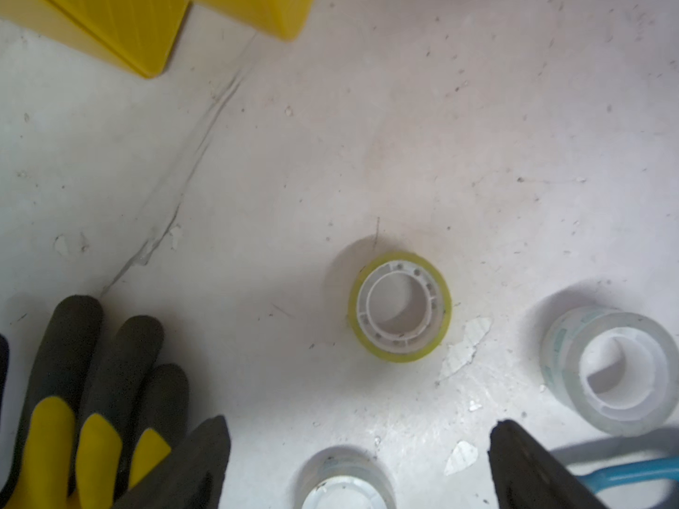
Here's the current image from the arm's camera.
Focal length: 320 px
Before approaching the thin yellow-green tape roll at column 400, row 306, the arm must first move 0.7 in to the right and 0.2 in up.
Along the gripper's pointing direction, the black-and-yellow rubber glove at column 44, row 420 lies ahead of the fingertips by 0.8 in.
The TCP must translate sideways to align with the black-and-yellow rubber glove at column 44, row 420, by 4.8 in to the left.
